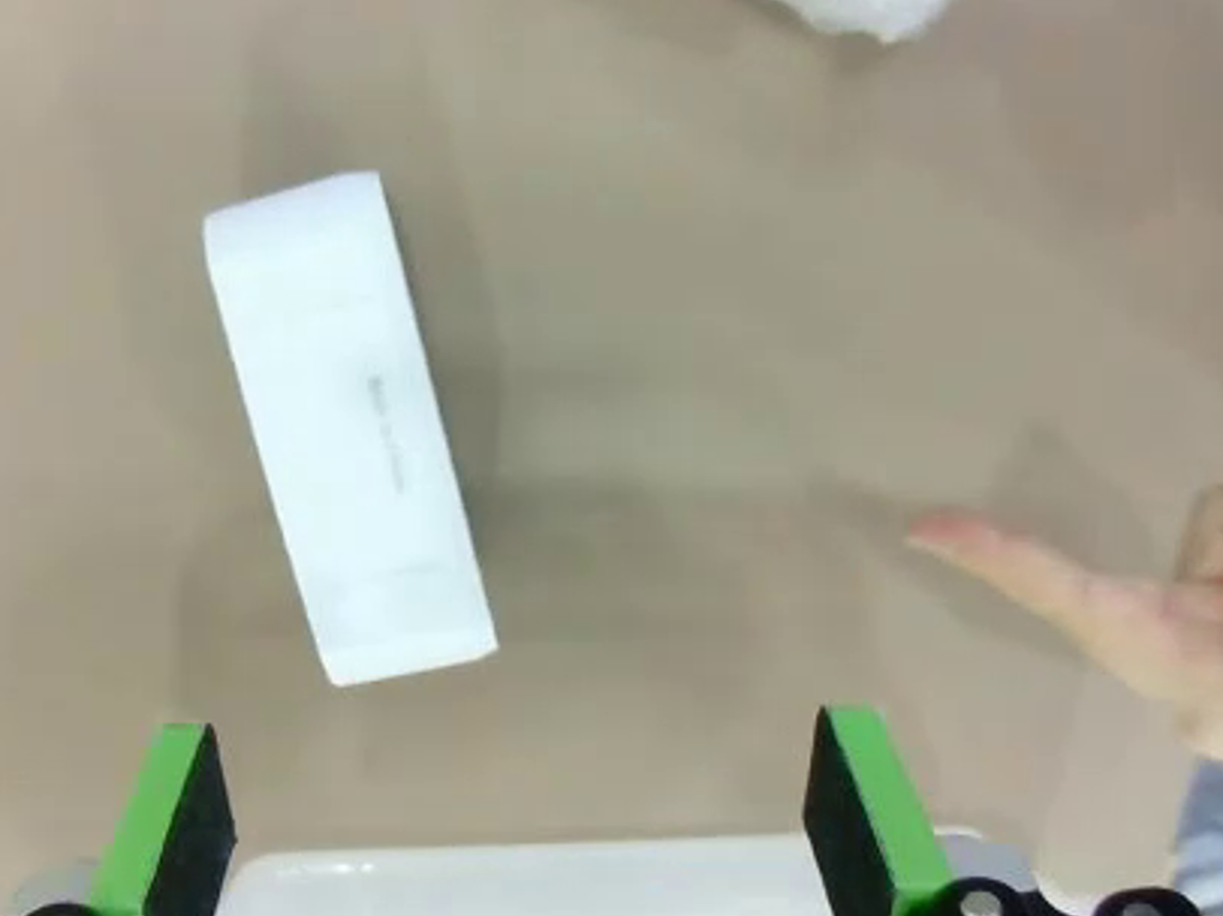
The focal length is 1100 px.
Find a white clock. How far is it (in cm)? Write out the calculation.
Location: (353, 432)
Opposite edges: (285, 191), (408, 673)
Size in the image = √((408 − 285)² + (673 − 191)²) = 497 px
Physical size ≈ 13.1 cm
Distance from the camera = focal length × physical size ÷ size in the image = 1100 × 13.1 ÷ 497 = 29.0 cm
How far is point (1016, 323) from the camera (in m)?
0.361
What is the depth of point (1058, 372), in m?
0.366
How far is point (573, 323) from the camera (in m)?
0.348
